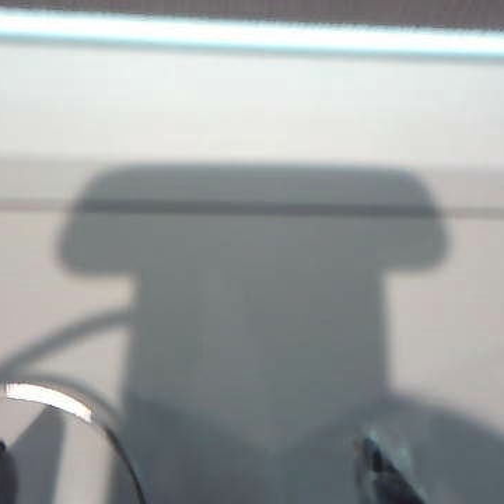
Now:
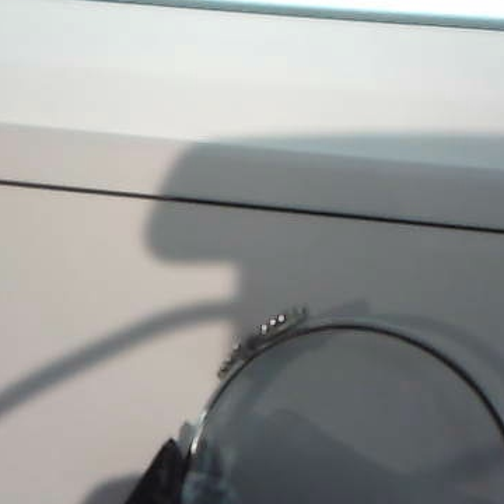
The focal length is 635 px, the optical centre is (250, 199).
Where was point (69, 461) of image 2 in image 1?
out of view
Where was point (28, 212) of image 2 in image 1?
out of view
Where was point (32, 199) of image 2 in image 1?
out of view
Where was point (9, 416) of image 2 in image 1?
out of view
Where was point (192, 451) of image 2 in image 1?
on the gripper
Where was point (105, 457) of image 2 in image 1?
out of view
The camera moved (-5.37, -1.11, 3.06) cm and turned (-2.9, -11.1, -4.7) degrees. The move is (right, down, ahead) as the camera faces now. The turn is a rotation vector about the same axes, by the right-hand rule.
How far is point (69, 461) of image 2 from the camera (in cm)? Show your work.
In image 1: out of view, so can't triangulate
Depth by eye ≈ 11.6 cm
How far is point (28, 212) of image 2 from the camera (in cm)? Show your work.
In image 1: out of view, so can't triangulate
Depth by eye ≈ 13.3 cm
